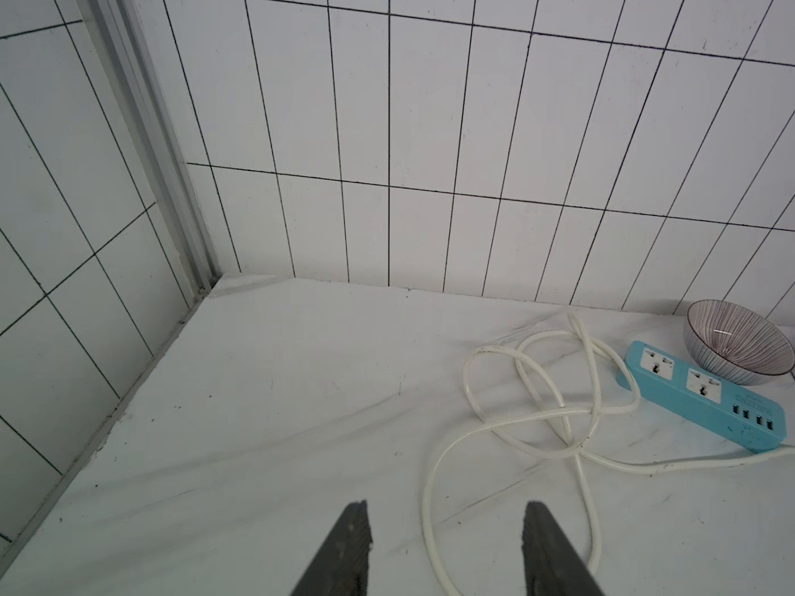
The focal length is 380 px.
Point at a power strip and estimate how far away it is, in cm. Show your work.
Pixel: (721, 405)
Edge pixels: (693, 421), (715, 375)
Size in the image = √((715 − 693)² + (421 − 375)²) = 51 px
Actual size ≈ 5.5 cm
Distance = focal length × actual size ÷ size in the image = 380 × 5.5 ÷ 51 = 41.0 cm
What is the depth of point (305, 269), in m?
0.52
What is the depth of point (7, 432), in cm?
30.3
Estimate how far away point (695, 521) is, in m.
0.34
